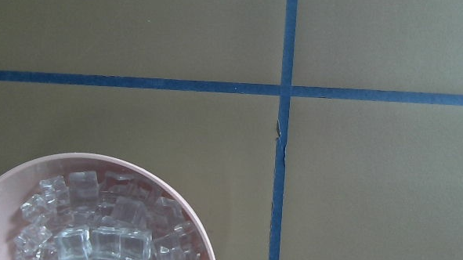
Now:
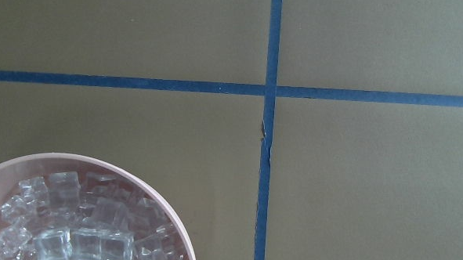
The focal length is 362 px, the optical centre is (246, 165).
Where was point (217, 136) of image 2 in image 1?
[232, 136]
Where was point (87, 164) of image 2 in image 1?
[106, 163]
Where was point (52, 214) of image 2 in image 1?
[71, 213]
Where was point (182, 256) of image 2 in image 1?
[199, 254]
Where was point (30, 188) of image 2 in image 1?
[50, 187]
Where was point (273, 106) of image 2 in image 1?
[288, 106]
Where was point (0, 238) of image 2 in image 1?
[21, 236]
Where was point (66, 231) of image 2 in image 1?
[86, 229]
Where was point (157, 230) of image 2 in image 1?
[175, 229]
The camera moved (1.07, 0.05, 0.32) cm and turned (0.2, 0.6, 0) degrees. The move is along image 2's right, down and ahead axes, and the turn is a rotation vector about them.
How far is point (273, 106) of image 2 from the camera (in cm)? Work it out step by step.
In image 1: (288, 106)
Lens distortion: small
Corrected for the turn = (288, 106) rotated by (-0.2, -0.6, 0) degrees = (284, 107)
Shift in x = 284 − 273 = 11 px
Pixels from centre = 284 − 246 = 38 px
Depth = (focal length × move right − pixels from centre × move ahead) / shift = (362 × 1.07 − 38 × 0.32) / 11 = (387.34 − 12.16) / 11 = 375.18 / 11 = 34.1 cm
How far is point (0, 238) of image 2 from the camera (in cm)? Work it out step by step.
In image 1: (21, 236)
Lens distortion: small
Corrected for the turn = (21, 236) rotated by (-0.2, -0.6, 0) degrees = (16, 238)
Shift in x = 16 − 0 = 16 px
Pixels from centre = 16 − 246 = -230 px
Depth = (focal length × move right − pixels from centre × move ahead) / shift = (362 × 1.07 − (-230) × 0.32) / 16 = (387.34 − (-73.6)) / 16 = 460.94 / 16 = 28.8 cm
